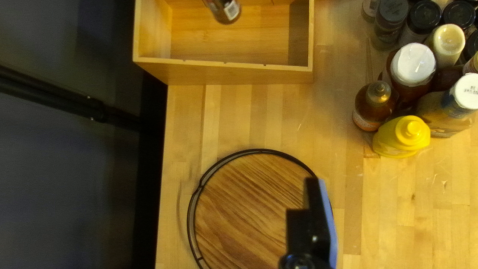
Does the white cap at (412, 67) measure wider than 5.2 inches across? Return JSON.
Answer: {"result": false}
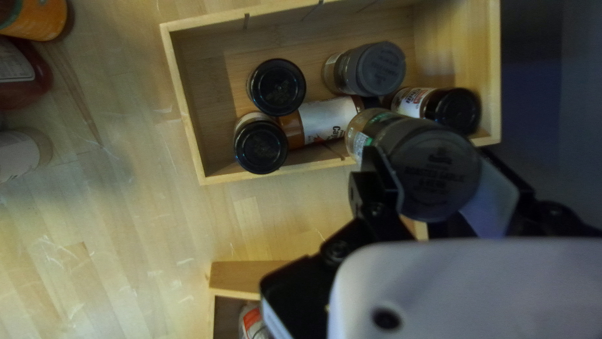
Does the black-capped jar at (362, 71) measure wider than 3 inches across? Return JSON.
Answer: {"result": false}
